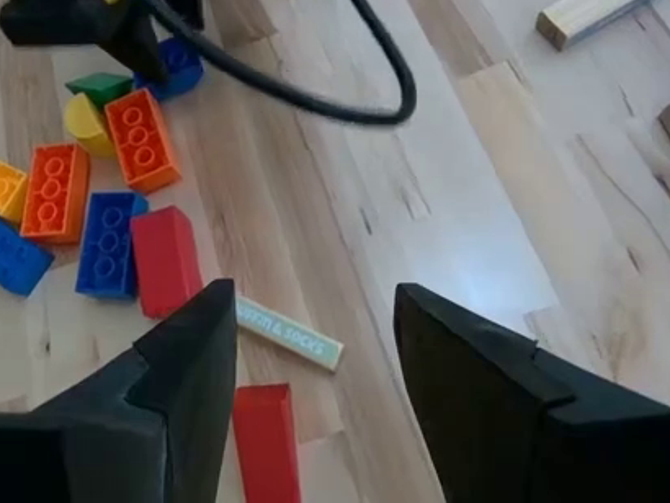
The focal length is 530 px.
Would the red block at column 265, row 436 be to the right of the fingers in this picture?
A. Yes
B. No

B.

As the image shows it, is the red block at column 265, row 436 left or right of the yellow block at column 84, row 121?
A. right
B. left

A.

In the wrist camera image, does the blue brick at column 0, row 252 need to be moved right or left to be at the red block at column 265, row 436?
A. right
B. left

A.

